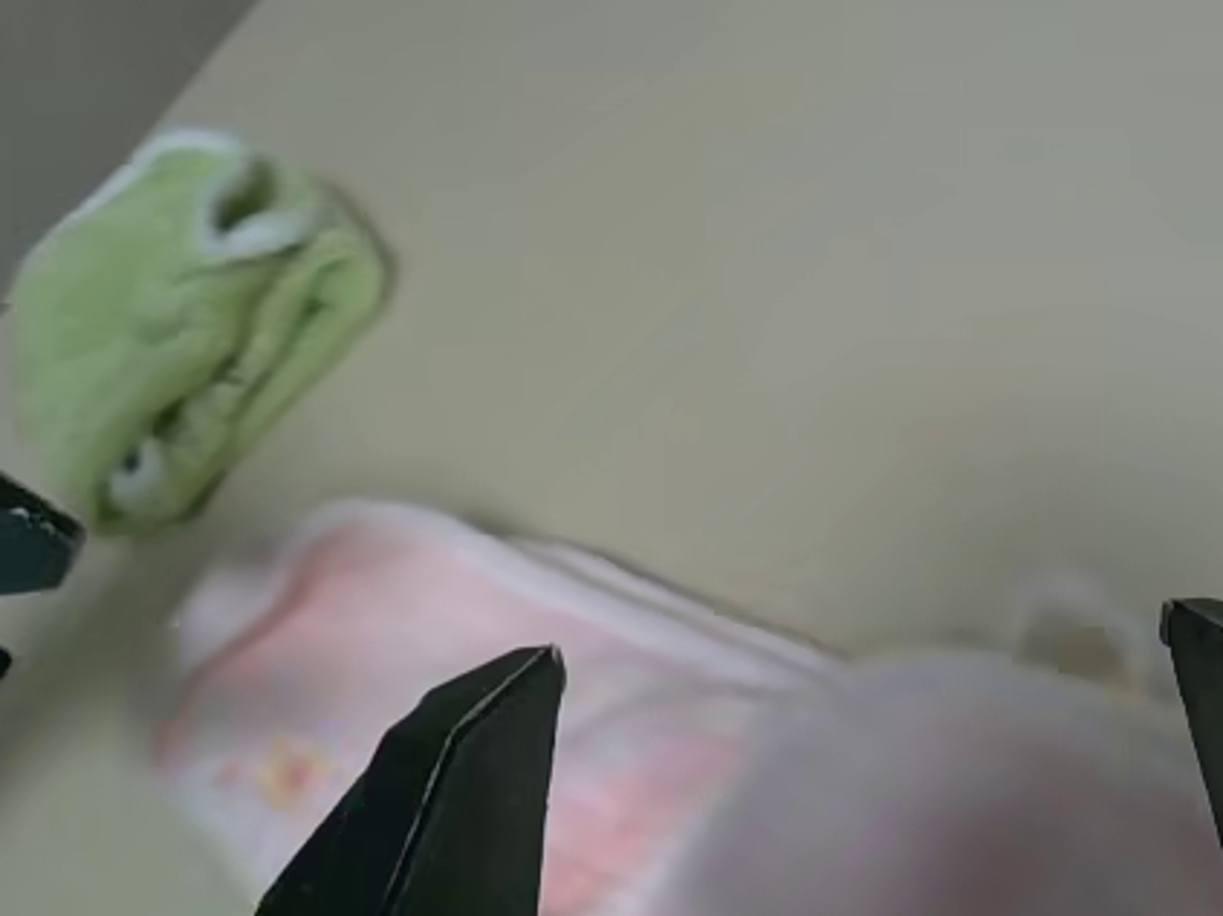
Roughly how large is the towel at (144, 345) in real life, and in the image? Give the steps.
Real size ~ 14.3 cm
Opposite edges: (40, 454), (307, 177)
Size in the image = sqrt((307 - 40)**2 + (454 - 177)**2) = 385 px
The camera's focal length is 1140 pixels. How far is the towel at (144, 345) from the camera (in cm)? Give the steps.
Depth = focal length * real size / size in the image = 1140 * 14.3 / 385 = 42.3 cm
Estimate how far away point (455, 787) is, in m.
0.097
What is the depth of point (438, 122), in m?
0.499
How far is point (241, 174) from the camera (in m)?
0.410
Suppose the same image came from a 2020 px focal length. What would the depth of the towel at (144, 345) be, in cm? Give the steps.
Depth = focal length * real size / size in the image = 2020 * 14.3 / 385 = 75.0 cm
